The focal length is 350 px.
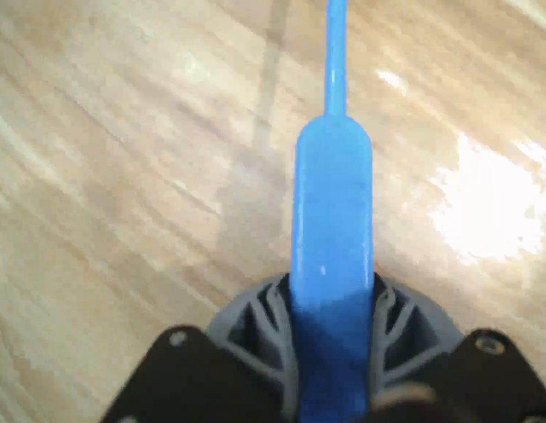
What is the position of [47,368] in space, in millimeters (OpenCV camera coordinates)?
(-102, 71, 155)

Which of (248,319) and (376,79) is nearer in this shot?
(248,319)

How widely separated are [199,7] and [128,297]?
0.422ft

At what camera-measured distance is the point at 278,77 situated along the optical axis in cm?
14.6

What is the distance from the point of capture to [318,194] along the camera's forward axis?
99 mm

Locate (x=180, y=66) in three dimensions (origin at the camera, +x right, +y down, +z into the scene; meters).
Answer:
(-0.041, -0.062, 0.151)

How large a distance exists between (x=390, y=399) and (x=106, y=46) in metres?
0.17

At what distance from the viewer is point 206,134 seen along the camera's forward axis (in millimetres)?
149

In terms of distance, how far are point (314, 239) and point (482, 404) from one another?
0.06m

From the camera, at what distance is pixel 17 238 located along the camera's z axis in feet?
0.52

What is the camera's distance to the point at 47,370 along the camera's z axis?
6.10 inches

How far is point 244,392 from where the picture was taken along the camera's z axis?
7.0cm

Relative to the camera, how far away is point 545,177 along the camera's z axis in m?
0.13

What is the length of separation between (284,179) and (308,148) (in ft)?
0.15

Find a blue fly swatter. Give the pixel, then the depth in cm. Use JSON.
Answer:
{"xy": [333, 216], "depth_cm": 9.9}

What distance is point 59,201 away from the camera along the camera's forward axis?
0.16 meters

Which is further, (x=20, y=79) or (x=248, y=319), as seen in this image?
(x=20, y=79)

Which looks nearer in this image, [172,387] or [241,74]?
[172,387]
